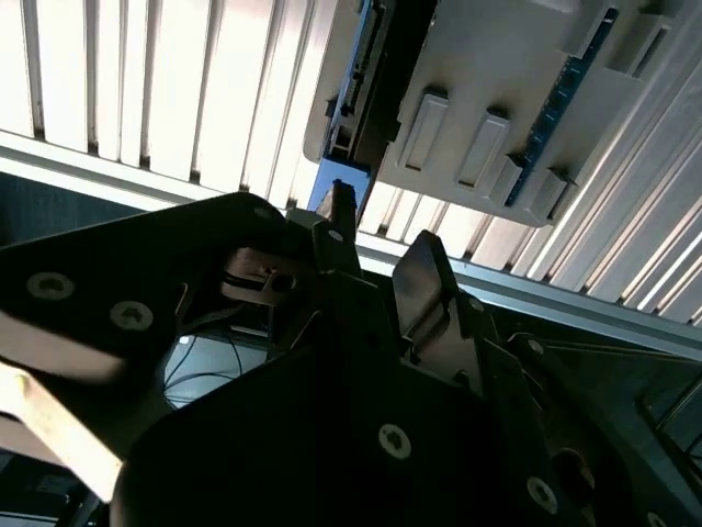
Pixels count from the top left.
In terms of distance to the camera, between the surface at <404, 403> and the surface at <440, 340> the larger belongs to the surface at <440, 340>.
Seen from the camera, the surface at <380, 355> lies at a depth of 0.080m.
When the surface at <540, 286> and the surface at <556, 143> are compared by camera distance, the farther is the surface at <540, 286>.
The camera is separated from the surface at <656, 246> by 0.372m.
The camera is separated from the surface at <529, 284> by 0.393m.
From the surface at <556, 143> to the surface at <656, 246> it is 0.146m.
